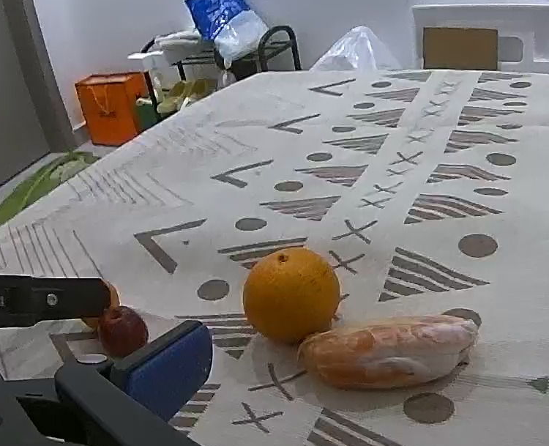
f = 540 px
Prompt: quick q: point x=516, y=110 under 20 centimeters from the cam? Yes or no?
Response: no

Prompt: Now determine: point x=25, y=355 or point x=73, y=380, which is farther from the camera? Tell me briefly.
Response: I'd go with point x=25, y=355.

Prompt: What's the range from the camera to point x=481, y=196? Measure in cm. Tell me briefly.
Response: It's about 27.9 centimeters away.

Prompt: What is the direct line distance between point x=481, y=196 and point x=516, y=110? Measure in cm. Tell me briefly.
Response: Roughly 12.9 centimeters in a straight line.

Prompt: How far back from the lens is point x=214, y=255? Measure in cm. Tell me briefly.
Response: I'd estimate 29.8 centimeters.

